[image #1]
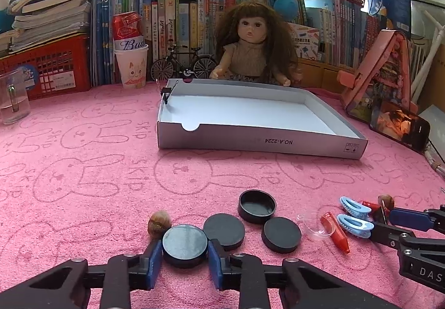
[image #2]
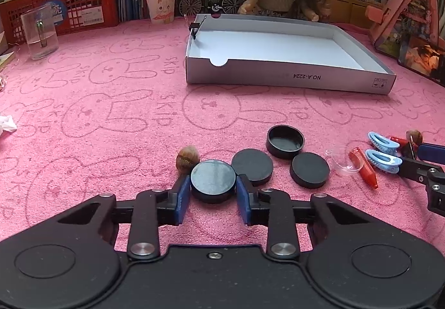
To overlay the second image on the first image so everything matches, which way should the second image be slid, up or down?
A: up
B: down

B: down

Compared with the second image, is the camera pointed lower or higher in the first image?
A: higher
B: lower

A: higher

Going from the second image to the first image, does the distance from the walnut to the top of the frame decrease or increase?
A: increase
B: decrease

A: increase

